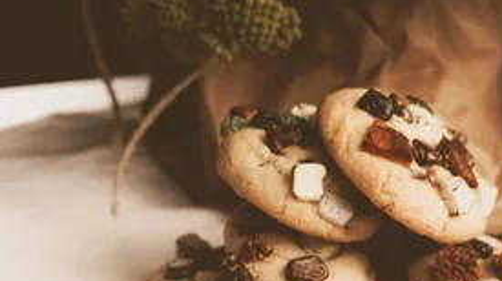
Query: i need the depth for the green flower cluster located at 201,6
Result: 775 millimeters.
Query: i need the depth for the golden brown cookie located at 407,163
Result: 699 millimeters.
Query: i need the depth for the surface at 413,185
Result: 695 millimeters.
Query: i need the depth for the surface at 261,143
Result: 712 millimeters.
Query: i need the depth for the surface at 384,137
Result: 699 millimeters.
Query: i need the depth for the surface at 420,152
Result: 710 millimeters.
